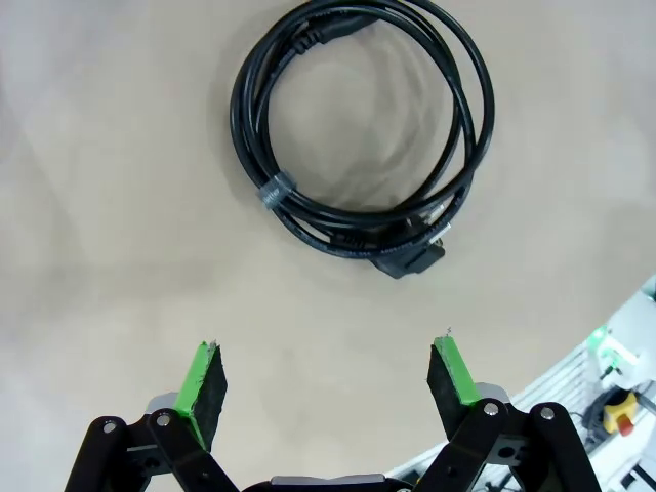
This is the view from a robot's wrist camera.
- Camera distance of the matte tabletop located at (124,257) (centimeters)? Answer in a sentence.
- The matte tabletop located at (124,257) is at a depth of 20.7 centimeters.
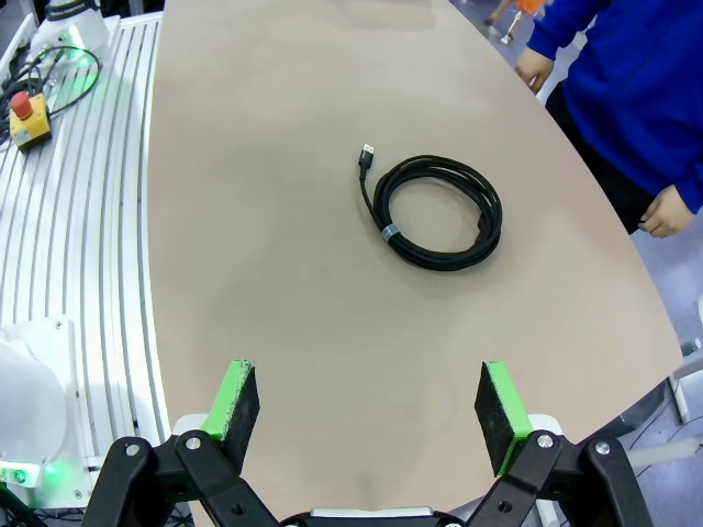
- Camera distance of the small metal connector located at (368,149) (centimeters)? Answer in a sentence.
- The small metal connector located at (368,149) is at a depth of 42.6 centimeters.
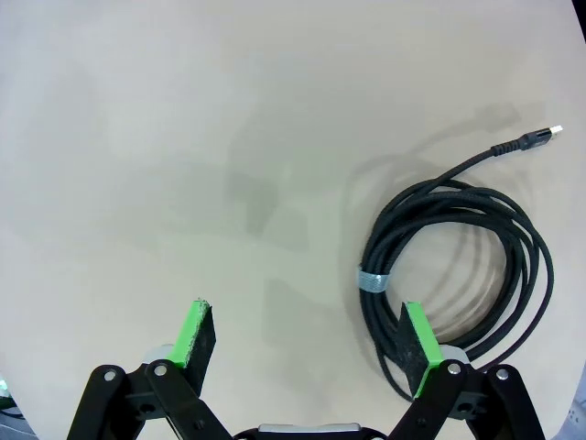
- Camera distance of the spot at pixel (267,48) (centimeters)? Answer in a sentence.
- The spot at pixel (267,48) is at a depth of 16.9 centimeters.
